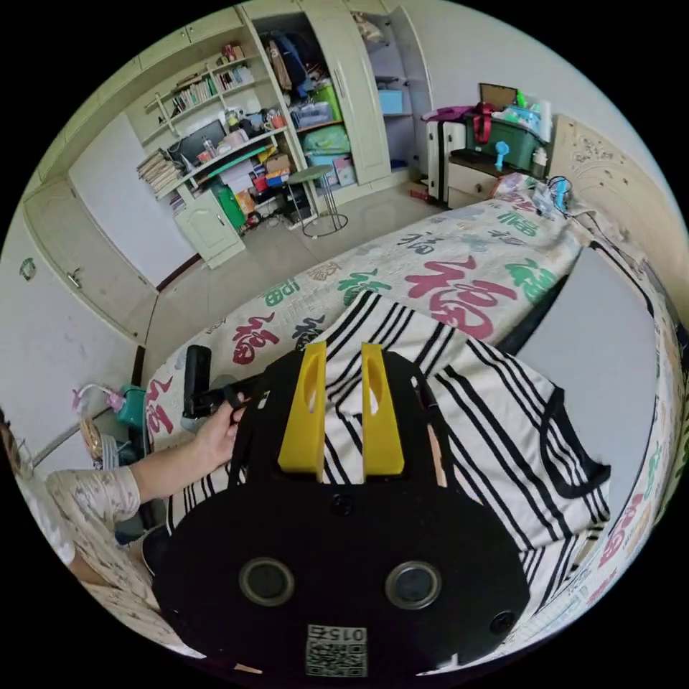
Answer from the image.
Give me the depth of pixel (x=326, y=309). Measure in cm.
Around 58.1 cm.
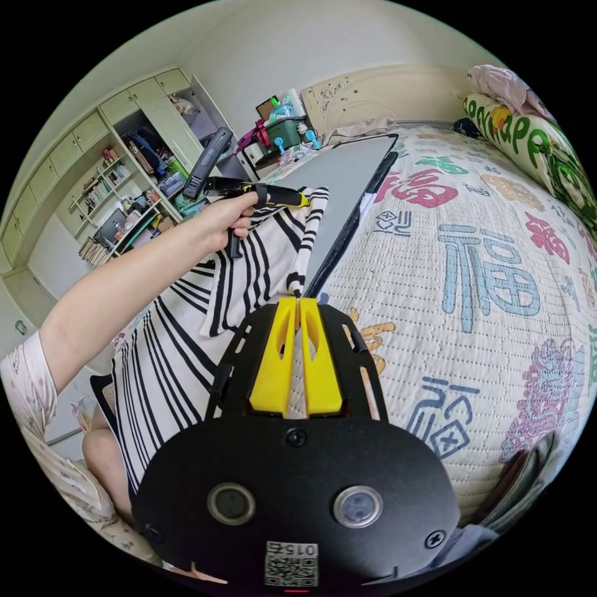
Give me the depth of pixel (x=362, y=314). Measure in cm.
Around 26.9 cm.
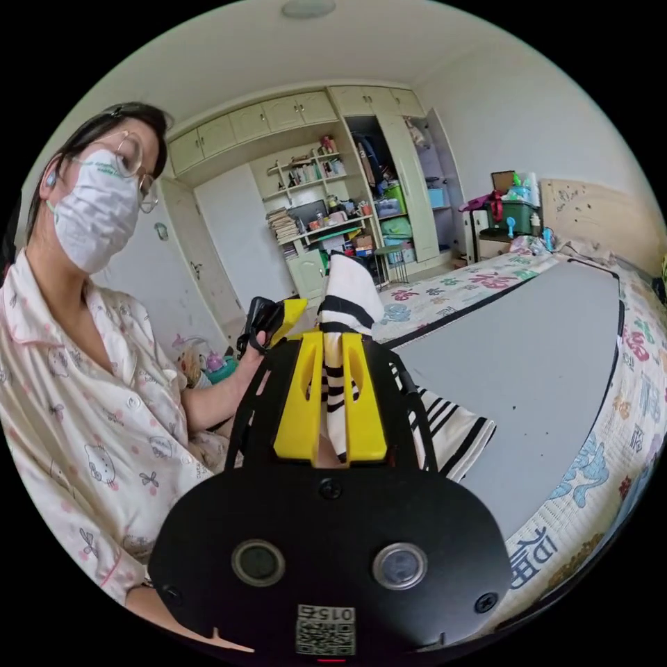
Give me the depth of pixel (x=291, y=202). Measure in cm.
Around 350.3 cm.
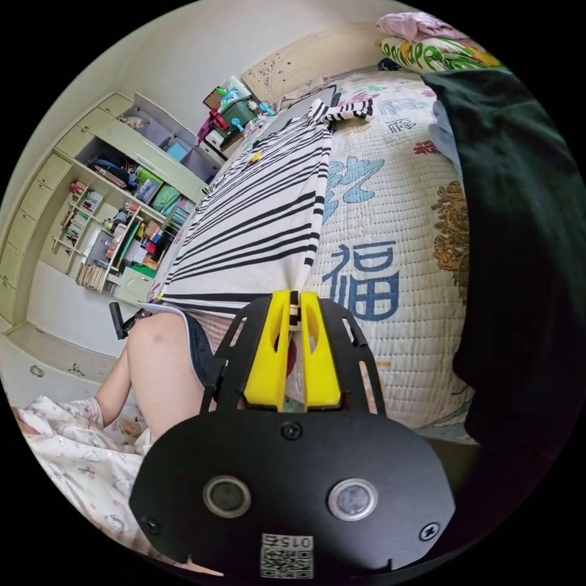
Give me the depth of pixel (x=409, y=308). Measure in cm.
Around 19.7 cm.
